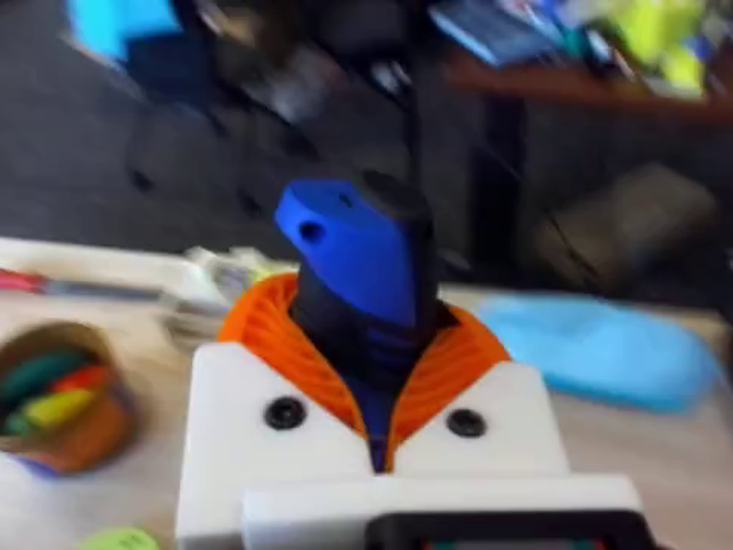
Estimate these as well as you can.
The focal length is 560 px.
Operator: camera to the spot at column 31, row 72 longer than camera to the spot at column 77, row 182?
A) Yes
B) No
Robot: A
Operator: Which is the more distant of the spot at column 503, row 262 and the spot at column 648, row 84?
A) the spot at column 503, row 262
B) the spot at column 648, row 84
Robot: A
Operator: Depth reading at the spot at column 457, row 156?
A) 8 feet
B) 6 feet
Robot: A
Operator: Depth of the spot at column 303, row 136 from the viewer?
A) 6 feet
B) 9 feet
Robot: B
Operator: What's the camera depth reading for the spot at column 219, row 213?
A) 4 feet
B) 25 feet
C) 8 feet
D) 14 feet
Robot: C
